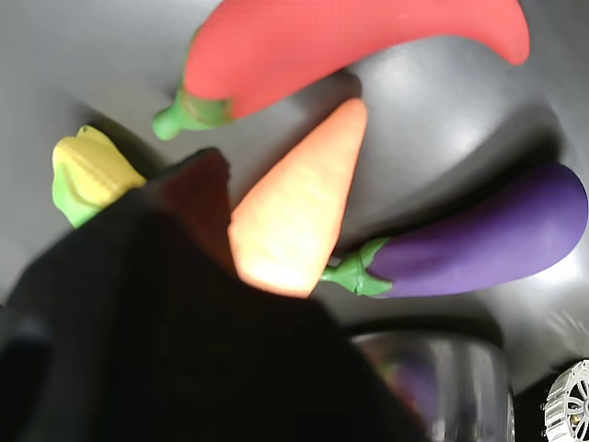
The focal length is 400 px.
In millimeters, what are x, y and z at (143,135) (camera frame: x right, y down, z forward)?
(-67, -41, 174)

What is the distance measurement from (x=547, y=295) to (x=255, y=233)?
0.673 feet

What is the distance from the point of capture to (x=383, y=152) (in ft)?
0.53

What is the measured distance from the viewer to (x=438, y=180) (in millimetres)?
168

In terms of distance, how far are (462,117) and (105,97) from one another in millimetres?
156

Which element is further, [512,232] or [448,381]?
[448,381]

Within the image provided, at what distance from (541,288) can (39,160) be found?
32.8 cm

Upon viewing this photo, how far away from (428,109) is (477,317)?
0.17m

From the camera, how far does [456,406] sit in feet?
0.65

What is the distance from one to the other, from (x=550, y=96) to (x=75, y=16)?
20.4cm

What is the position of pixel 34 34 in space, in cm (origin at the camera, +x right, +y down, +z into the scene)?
(-12.0, -9.0, 13.7)

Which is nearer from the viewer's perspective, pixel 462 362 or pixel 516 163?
pixel 516 163

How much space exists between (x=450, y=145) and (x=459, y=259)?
49mm

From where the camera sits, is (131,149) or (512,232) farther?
(131,149)

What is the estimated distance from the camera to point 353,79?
14.1 cm

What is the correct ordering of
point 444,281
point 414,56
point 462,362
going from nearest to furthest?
point 414,56, point 444,281, point 462,362

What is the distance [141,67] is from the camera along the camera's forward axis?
5.84 inches

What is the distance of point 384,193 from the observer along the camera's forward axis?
179mm

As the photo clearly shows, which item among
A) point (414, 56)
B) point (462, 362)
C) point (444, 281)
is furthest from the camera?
point (462, 362)

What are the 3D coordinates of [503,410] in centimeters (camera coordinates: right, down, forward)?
(14.8, 12.7, 20.8)

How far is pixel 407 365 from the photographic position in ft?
0.73

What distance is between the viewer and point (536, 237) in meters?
0.13

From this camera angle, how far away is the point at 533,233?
134 mm
